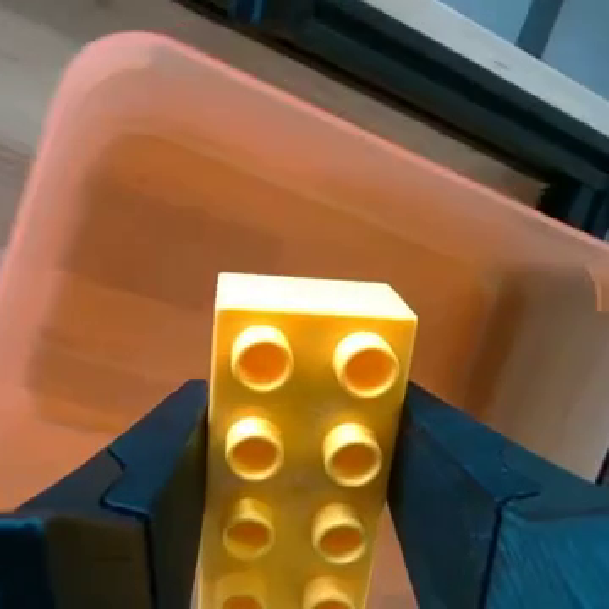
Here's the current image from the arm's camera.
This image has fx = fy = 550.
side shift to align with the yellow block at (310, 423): 1 millimetre to the right.
